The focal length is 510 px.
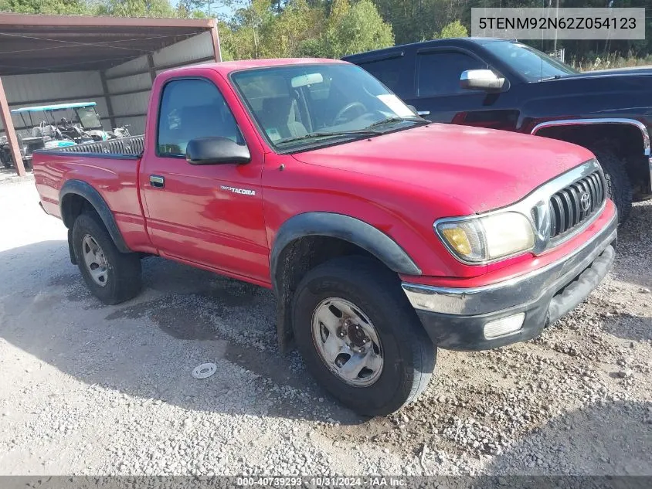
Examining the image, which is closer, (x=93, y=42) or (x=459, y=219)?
(x=459, y=219)

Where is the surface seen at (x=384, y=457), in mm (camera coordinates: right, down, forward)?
(292, 1069, 2537)

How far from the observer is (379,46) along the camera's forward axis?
31.0m

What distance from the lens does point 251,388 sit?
126 inches

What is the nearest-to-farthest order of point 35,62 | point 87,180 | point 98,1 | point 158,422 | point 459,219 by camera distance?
point 459,219 < point 158,422 < point 87,180 < point 35,62 < point 98,1

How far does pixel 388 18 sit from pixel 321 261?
56185 mm

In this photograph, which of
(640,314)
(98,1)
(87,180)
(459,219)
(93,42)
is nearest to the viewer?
(459,219)

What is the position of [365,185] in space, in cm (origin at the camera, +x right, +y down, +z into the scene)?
(20, -29, 250)

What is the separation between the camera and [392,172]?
8.37 ft

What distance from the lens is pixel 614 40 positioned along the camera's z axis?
35860 mm

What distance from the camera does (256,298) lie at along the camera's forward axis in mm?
4570

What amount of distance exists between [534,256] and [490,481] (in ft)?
3.48

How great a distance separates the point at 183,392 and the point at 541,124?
156 inches

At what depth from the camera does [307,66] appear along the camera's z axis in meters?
3.73

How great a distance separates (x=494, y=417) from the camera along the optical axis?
271cm

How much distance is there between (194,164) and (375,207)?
1365 mm

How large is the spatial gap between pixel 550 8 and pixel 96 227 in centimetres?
3471

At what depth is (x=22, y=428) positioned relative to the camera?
311 centimetres

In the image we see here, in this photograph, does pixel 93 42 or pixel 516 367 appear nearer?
pixel 516 367

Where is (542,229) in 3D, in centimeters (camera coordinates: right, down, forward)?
(103, -7, 240)

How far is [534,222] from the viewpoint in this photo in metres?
2.37

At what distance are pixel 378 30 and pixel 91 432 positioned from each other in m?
33.3
